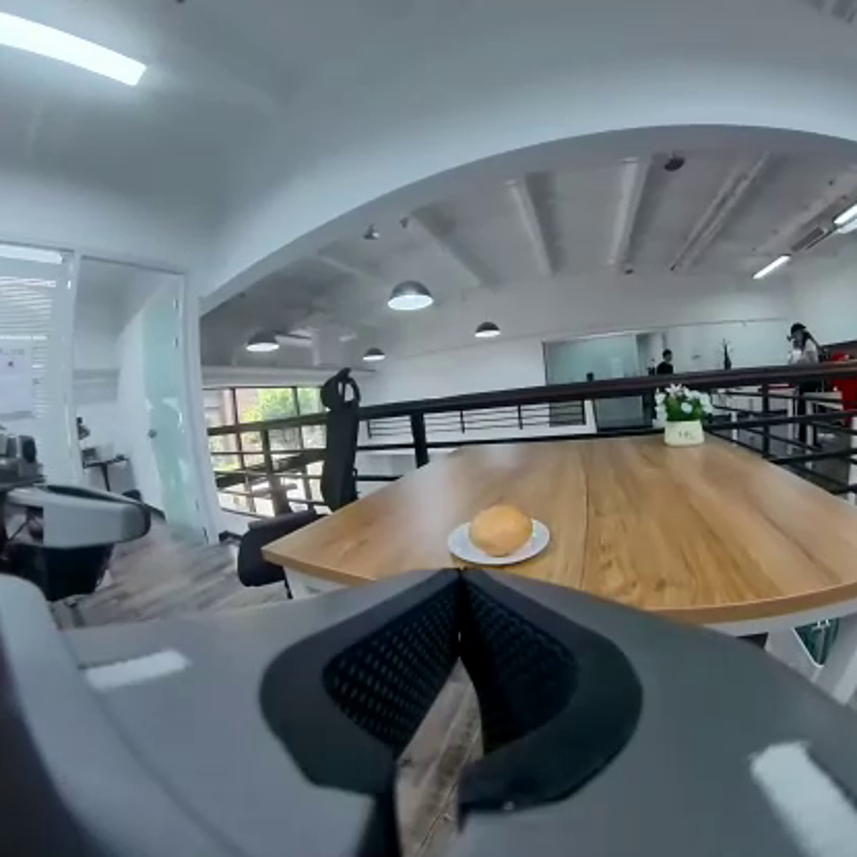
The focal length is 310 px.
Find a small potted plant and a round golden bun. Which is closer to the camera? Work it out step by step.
Small potted plant: at (686, 407), depth ≈ 82.4 cm
Round golden bun: at (496, 529), depth ≈ 40.3 cm
Compare the depths: 40.3 < 82.4
Closer: round golden bun
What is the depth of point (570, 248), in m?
4.993
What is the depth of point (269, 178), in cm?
190.1
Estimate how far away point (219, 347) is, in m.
4.662
